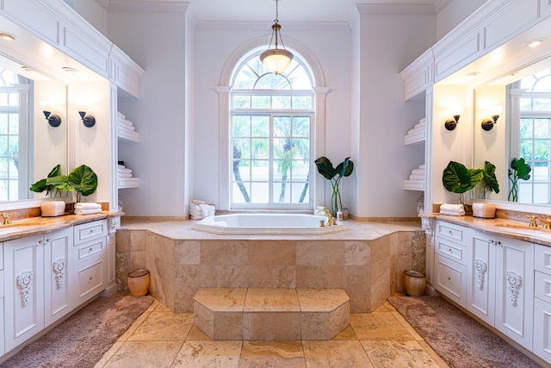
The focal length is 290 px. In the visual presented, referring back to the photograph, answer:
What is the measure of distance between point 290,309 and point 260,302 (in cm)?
25

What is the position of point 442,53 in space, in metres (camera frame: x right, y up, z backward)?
(1.60, 1.25, -2.82)

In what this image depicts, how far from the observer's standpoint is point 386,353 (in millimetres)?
1982

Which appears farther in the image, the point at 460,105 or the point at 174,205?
the point at 174,205

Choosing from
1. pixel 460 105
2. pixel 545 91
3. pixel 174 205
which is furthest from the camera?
pixel 174 205

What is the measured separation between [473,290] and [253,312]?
1.75 meters

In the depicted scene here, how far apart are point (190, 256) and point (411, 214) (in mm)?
2670

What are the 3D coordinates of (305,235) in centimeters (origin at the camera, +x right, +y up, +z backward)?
(27, -47, -267)

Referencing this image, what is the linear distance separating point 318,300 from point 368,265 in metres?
0.58

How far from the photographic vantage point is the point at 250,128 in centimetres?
416

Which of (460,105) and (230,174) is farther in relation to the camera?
(230,174)

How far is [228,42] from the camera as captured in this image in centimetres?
396

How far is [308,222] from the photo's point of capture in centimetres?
370

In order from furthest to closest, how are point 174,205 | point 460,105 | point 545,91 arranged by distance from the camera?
1. point 174,205
2. point 460,105
3. point 545,91

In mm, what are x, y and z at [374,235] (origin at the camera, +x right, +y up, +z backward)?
(921, -483, -2746)

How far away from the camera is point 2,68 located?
2262mm

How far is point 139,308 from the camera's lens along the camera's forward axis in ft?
8.57

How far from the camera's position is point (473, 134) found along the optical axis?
295cm

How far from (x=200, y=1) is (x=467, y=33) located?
284 centimetres

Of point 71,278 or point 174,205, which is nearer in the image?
point 71,278

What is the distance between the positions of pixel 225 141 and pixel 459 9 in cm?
311

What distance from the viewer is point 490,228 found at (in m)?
2.16

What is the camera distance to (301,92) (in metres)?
4.14
